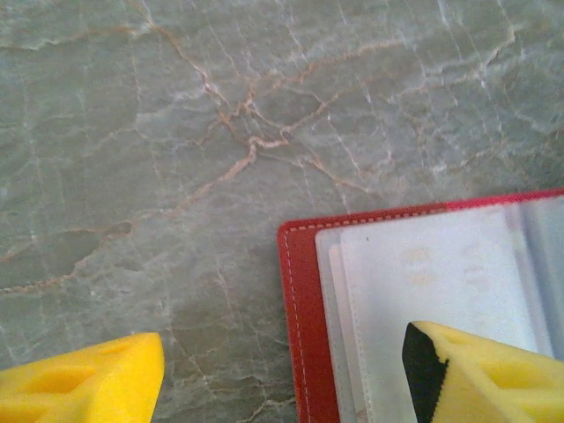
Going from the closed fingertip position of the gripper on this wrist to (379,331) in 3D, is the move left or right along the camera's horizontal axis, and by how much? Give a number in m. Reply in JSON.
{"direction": "right", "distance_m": 0.031}

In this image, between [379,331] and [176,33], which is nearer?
[379,331]

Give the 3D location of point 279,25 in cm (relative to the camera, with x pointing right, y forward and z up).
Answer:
(0.1, 13.4, 7.3)

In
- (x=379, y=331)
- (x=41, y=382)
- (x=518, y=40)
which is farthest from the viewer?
(x=518, y=40)

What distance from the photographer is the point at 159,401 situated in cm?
11.8

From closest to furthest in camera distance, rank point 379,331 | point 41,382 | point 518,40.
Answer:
point 41,382 < point 379,331 < point 518,40

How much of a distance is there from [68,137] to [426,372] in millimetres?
143

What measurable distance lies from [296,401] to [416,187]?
84mm

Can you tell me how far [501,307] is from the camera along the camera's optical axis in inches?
4.34

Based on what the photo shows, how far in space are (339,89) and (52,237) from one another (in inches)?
4.75

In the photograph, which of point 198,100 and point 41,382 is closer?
point 41,382

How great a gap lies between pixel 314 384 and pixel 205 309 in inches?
1.74

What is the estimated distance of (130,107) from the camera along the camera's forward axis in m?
0.133

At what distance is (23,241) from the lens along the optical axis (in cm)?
12.8

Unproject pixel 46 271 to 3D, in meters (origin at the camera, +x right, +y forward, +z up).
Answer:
(-0.085, 0.126, -0.022)

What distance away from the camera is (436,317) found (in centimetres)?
10.8

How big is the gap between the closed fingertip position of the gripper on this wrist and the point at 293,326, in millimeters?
24

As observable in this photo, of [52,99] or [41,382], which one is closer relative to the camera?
[41,382]

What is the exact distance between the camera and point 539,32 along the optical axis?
12.9cm

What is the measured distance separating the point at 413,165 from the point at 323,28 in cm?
6.3

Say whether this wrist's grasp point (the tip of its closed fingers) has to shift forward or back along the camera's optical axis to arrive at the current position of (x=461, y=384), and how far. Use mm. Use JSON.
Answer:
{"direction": "back", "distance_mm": 29}

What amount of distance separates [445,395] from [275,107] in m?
0.104

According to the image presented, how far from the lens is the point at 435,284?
109mm

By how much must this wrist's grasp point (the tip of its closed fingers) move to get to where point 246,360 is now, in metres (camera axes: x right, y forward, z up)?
(-0.012, 0.025, -0.016)

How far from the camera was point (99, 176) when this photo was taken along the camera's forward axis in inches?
5.12

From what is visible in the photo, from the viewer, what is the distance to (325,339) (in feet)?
0.375

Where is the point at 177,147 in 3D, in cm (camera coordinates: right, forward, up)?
(-3.8, 13.0, 2.4)
